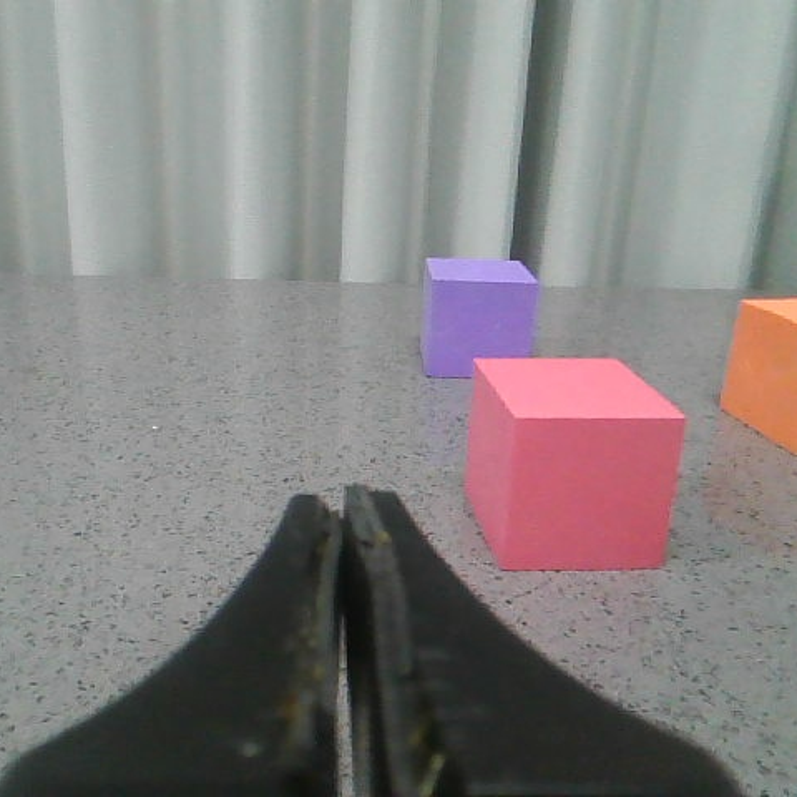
If the gripper picked up the purple block at pixel (480, 303), would it bring it closer to the camera or farther from the camera to place it at the pinkish-red block at pixel (573, 440)?
closer
Is the pinkish-red block at pixel (573, 440) narrow enough to fit in the gripper, which opens to 50 millimeters? Return a boolean.
false
in the picture, is the pinkish-red block at pixel (573, 440) down or up relative to the purple block at pixel (480, 303)?
down
